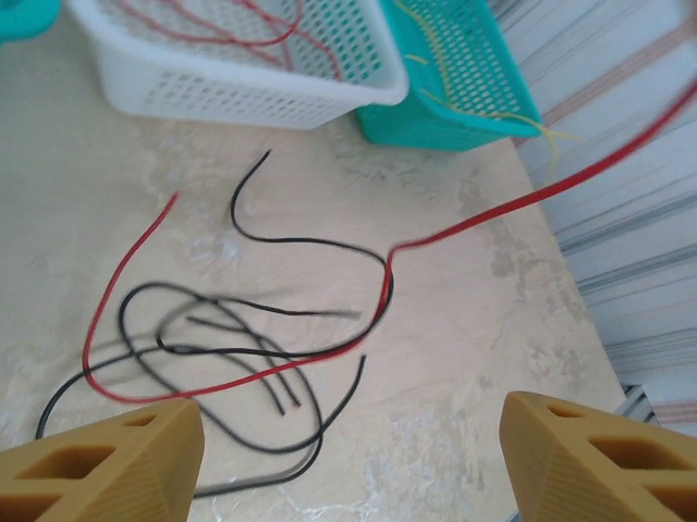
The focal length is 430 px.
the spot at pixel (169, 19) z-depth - 37.4 centimetres.
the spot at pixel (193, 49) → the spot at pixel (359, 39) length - 15.4 centimetres.
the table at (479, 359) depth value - 46.9 centimetres.
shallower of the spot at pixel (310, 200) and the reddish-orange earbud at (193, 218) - Reddish-orange earbud not found.
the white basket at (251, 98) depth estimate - 31.7 centimetres.
